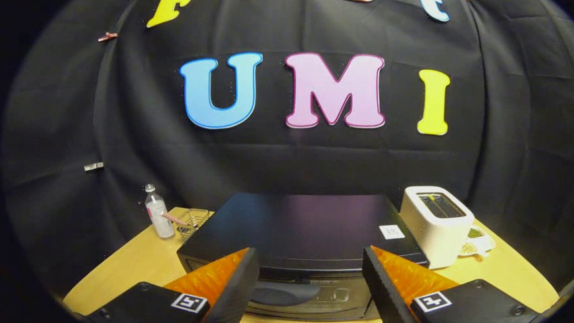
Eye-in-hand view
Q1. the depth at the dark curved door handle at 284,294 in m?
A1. The camera sees the dark curved door handle at 284,294 at a depth of 0.194 m.

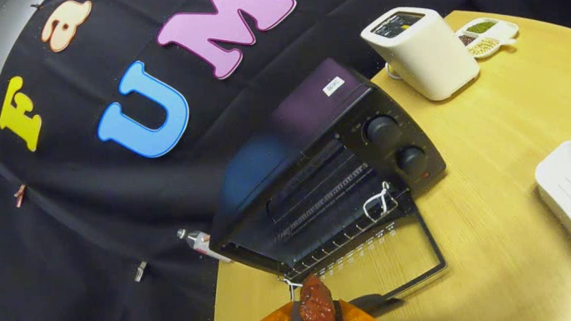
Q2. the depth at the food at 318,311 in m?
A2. The camera sees the food at 318,311 at a depth of 0.100 m.

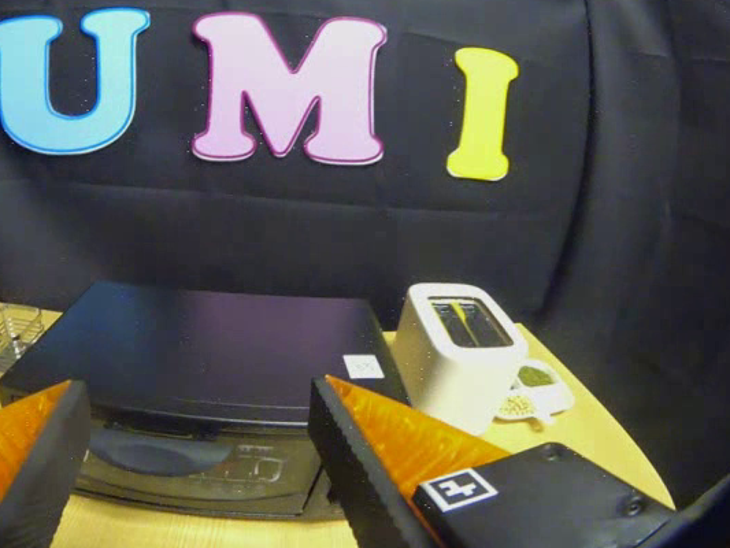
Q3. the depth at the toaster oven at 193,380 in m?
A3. The camera sees the toaster oven at 193,380 at a depth of 0.323 m.

